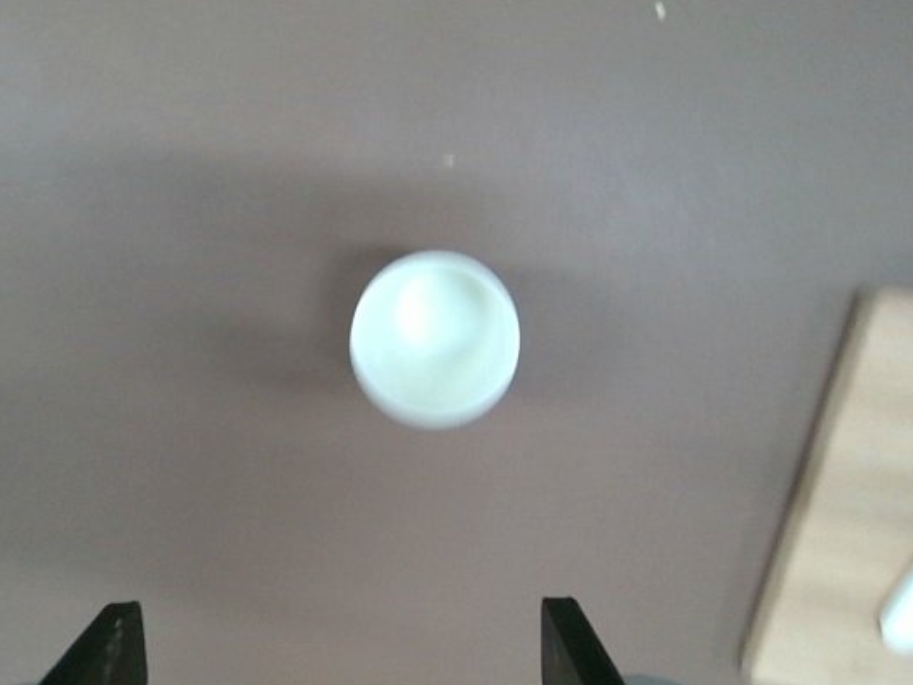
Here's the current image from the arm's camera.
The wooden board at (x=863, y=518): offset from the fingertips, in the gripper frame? Right: 0.275 m, then down: 0.048 m, then forward: 0.196 m.
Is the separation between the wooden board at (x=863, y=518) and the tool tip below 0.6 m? Yep.
